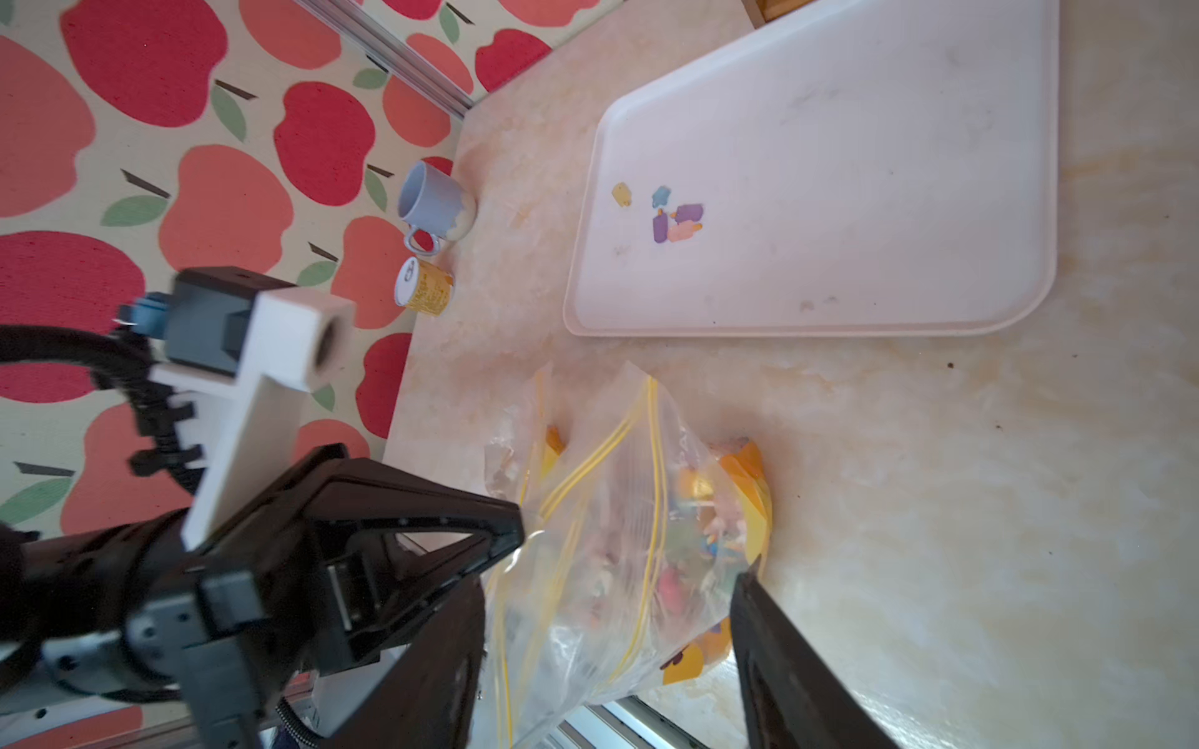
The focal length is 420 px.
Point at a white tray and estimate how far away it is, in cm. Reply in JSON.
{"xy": [859, 136], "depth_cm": 31.0}
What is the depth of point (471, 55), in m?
0.73
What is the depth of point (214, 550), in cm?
12.8
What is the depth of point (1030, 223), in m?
0.24
